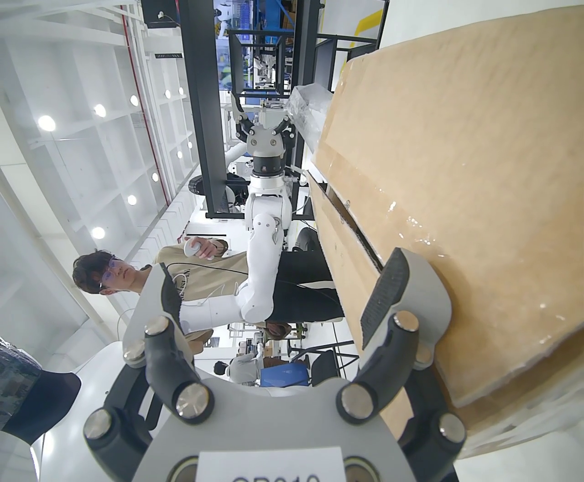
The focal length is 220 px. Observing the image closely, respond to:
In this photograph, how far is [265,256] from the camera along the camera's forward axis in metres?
0.526

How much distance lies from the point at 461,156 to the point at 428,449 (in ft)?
0.346

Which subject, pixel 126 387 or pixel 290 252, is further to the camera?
pixel 290 252

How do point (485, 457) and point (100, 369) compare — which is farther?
point (100, 369)

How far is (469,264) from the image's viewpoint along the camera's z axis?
79 mm

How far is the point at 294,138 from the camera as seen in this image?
43.6 centimetres

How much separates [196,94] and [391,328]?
78.3cm

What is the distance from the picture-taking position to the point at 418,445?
0.061 metres

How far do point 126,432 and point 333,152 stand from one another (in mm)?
242

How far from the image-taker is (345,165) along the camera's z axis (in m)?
0.194

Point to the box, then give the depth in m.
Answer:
(457,160), 0.090 m

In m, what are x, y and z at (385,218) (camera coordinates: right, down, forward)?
(0.060, -0.013, 0.130)

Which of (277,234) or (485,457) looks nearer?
(485,457)

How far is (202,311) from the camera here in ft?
2.054

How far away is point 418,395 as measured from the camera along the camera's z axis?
0.246ft

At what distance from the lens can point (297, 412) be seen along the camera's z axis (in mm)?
57

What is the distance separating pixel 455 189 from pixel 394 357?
7.3cm

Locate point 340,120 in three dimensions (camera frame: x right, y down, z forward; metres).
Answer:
(0.058, -0.125, 0.223)
